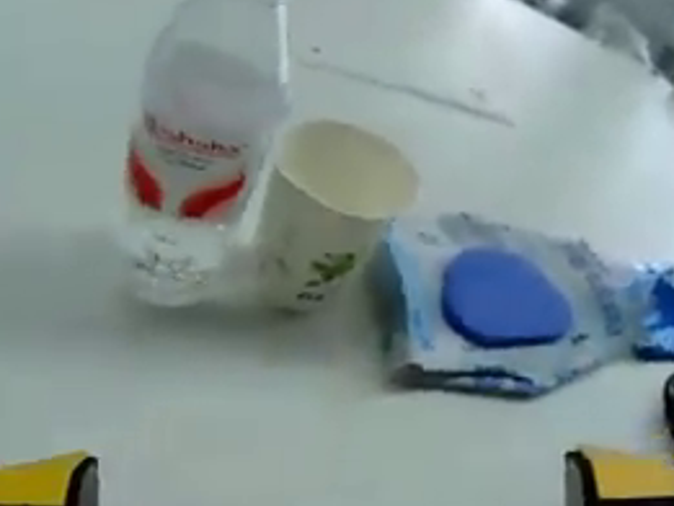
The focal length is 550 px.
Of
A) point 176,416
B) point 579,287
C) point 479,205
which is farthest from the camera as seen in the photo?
point 479,205

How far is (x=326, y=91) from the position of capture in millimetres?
453

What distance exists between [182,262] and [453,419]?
0.160 metres

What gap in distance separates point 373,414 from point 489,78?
508 millimetres

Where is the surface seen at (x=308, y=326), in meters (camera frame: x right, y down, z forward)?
(-0.014, 0.038, 0.282)

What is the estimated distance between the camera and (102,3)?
1.367ft

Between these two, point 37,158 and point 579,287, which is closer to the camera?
point 37,158

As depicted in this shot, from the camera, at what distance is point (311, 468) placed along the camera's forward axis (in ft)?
0.751

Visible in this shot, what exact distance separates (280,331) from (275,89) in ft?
0.426

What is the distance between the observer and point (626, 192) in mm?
588

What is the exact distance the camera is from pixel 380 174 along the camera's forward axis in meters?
0.271

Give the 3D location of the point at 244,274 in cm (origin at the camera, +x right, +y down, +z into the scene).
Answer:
(-4.9, 1.2, 28.7)

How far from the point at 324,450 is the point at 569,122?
1.926ft

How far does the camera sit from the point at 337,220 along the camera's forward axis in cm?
22.5

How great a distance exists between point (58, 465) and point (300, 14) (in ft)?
1.785

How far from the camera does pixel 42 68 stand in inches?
13.00

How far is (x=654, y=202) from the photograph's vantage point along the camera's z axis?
2.020 ft

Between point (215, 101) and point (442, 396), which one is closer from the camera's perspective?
point (215, 101)

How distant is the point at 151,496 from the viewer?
0.192m

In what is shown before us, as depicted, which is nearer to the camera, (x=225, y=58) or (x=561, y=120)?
(x=225, y=58)

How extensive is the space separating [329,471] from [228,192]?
12.9 centimetres

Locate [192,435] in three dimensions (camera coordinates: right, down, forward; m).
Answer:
(-0.060, 0.077, 0.218)

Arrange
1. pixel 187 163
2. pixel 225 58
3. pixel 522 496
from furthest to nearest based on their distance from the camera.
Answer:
1. pixel 522 496
2. pixel 187 163
3. pixel 225 58
